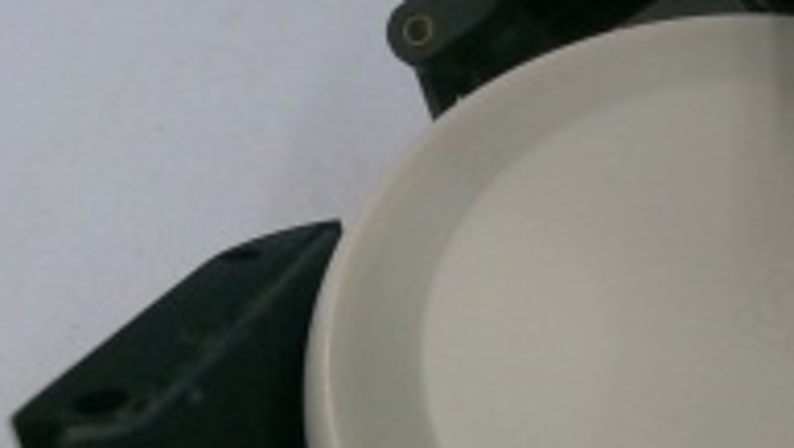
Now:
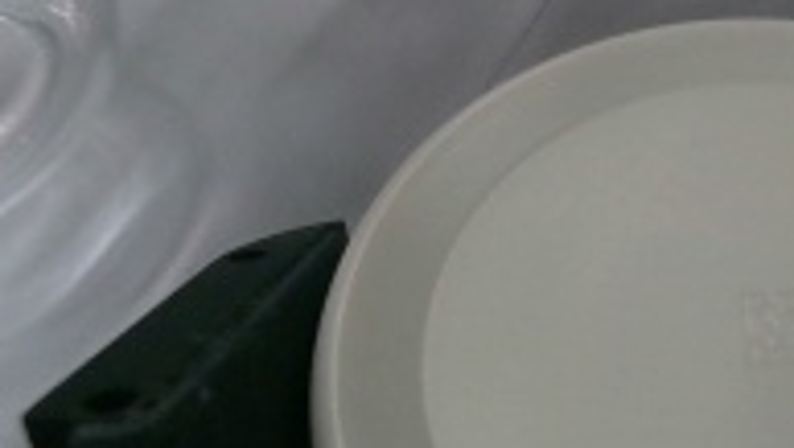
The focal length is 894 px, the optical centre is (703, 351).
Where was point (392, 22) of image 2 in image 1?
hidden
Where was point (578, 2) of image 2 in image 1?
hidden
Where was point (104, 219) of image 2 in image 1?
out of view
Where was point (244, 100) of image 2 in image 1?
hidden
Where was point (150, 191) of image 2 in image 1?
out of view
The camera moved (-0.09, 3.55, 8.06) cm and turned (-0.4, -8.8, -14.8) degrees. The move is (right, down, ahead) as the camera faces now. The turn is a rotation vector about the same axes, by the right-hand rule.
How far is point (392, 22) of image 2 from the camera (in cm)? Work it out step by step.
Match in image 1: hidden, so can't triangulate
Depth ~ 18.1 cm
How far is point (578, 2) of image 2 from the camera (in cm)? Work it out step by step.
Match in image 1: hidden, so can't triangulate
Depth ~ 18.5 cm
